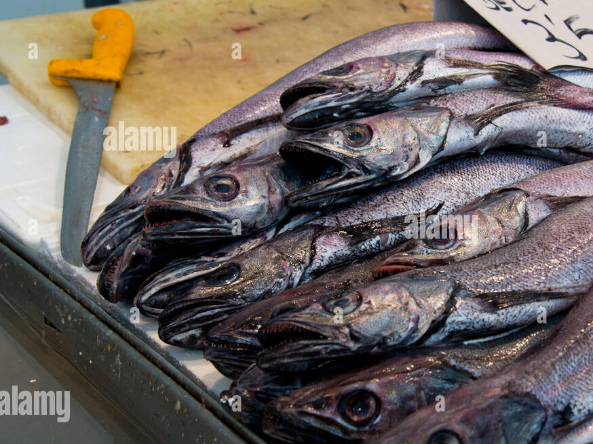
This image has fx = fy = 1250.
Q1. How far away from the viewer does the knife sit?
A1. approx. 41.7 in

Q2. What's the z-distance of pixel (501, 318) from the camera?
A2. approx. 28.4 in

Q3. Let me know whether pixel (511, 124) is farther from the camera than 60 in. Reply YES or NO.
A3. NO

